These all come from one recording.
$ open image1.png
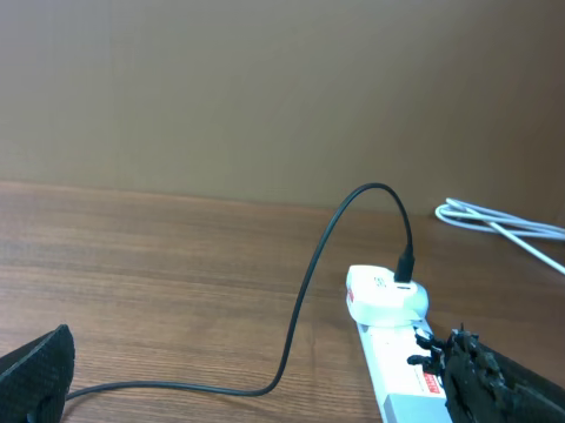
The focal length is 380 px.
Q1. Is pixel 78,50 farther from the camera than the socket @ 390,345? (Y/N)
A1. Y.

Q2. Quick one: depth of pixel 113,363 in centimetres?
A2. 30.5 cm.

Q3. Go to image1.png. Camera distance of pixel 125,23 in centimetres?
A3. 51.4 cm.

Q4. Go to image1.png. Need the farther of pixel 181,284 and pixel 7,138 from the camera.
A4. Pixel 7,138.

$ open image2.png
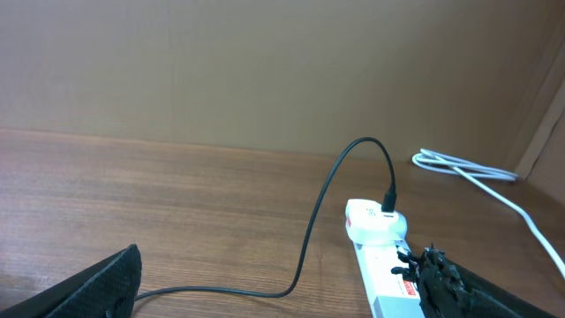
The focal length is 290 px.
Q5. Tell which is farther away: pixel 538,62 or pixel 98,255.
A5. Pixel 538,62.

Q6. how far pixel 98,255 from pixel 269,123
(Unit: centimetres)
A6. 39.2 cm.

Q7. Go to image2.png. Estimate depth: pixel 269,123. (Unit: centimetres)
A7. 61.6 cm.

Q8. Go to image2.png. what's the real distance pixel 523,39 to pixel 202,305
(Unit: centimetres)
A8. 70.4 cm.

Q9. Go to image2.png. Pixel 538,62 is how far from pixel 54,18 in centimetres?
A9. 93.1 cm.

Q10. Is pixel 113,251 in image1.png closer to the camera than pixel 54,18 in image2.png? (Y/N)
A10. Y.

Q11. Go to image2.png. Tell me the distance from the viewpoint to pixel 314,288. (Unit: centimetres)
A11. 31.2 cm.

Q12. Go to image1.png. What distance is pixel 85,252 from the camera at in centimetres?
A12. 44.1 cm.

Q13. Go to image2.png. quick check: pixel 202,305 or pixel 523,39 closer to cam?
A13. Pixel 202,305.

